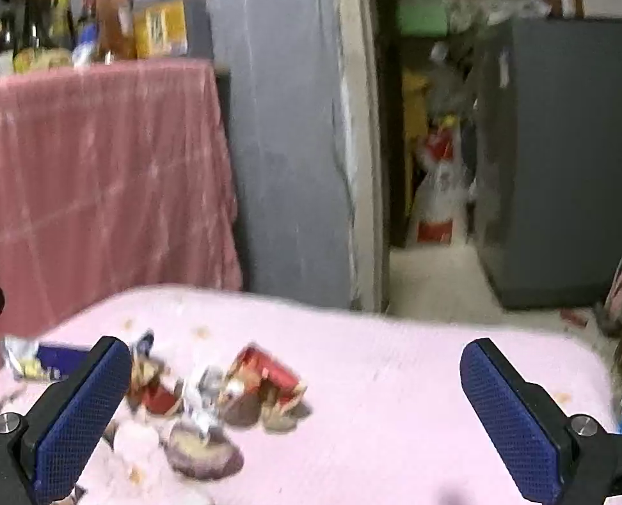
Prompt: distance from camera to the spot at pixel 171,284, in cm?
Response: 53.3

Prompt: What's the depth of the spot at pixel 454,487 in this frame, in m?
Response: 0.164

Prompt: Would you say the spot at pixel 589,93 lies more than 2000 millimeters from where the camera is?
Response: No

